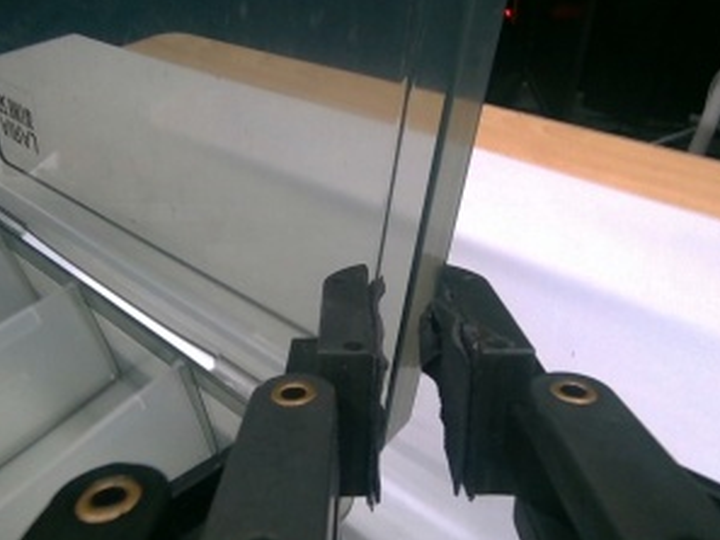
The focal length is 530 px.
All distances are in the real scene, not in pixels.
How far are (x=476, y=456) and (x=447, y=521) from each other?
67 mm

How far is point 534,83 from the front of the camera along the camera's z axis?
1801 millimetres

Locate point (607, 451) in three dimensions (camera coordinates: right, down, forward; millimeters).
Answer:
(27, 20, 57)

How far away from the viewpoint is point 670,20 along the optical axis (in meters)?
1.477

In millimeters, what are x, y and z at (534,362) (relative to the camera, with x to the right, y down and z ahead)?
(25, 13, 75)

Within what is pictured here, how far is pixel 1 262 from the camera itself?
0.569ft

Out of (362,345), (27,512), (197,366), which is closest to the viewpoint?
(362,345)

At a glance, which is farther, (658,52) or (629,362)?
(658,52)

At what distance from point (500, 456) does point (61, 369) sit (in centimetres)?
13.1

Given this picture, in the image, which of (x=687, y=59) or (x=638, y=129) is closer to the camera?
(x=687, y=59)

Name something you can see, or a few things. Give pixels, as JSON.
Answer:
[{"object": "lid", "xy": [207, 168]}]

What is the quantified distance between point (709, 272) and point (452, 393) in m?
0.171

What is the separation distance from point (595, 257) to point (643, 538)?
183mm

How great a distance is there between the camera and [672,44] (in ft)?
4.960

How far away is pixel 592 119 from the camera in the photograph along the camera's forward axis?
5.579ft

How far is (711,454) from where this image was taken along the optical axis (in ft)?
0.478

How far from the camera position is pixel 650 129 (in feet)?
5.449

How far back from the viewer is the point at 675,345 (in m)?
0.177
